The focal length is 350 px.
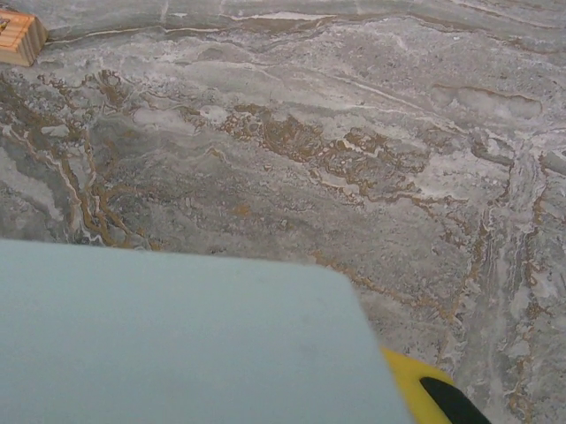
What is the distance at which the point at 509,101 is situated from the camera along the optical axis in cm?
21.6

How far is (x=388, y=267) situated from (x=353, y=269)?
0.018 metres

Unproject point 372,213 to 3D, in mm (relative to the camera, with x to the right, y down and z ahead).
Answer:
(48, 0, 188)

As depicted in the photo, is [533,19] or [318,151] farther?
[533,19]

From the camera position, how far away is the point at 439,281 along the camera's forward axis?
175 millimetres

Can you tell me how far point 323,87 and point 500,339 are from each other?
6.67 inches

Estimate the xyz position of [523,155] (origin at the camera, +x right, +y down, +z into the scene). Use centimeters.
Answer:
(14.1, -3.3, 20.2)

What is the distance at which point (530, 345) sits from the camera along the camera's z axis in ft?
0.539

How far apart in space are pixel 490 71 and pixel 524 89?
24mm

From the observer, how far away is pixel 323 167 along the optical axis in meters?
0.197

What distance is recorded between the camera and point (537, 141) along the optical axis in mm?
206

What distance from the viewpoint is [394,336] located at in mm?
165

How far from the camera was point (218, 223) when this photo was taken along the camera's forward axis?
18.4 centimetres

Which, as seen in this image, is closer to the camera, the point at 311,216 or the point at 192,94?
the point at 311,216

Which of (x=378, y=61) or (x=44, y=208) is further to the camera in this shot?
(x=378, y=61)

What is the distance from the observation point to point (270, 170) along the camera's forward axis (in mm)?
196

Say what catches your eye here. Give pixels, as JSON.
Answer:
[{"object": "paper box", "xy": [177, 340]}]

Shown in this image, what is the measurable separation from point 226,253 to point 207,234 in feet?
0.049
